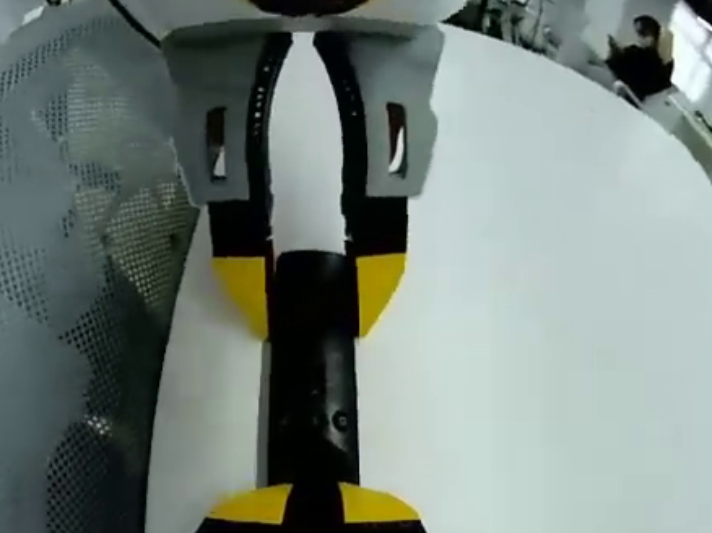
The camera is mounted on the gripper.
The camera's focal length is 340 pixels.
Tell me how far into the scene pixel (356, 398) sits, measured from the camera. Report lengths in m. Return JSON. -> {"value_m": 0.149}
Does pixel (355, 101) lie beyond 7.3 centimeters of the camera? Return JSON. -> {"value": true}
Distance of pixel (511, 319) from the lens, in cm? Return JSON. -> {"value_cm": 18.7}
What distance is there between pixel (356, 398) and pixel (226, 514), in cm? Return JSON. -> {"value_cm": 8.7}
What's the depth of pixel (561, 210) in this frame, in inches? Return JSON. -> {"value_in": 9.9}
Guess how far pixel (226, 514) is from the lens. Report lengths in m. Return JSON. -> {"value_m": 0.070}
